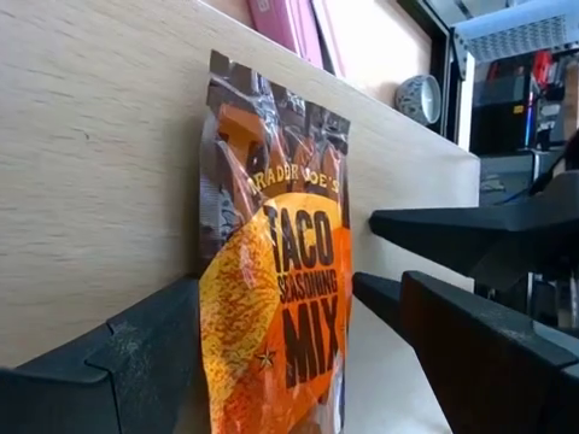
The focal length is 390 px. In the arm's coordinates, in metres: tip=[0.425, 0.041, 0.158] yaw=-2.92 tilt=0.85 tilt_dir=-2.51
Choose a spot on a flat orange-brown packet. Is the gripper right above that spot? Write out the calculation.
Flat orange-brown packet: at (276, 277)
Going straight down, the gripper lands at: (277, 285)
Error right in the image ~ 0.000 m
Error up in the image ~ 0.002 m
Image right, in the arm's axes = (cos(yaw), sin(yaw)) = (cos(-2.92), sin(-2.92)) = (-0.976, -0.220)
Image up, in the arm's axes = (-sin(yaw), cos(yaw)) = (0.220, -0.976)
Move = error right * image right + error up * image up = 0.000 * (-0.976, -0.220) + 0.002 * (0.220, -0.976) = (0.000, -0.002) m
Target = tip + move = (0.425, 0.041) + (0.000, -0.002) = (0.425, 0.039) m
Length of the move = sqrt(0.000**2 + (-0.002)**2) = 0.002 m
Lined up (within 0.02 m)? 0.002 < 0.02, so yes
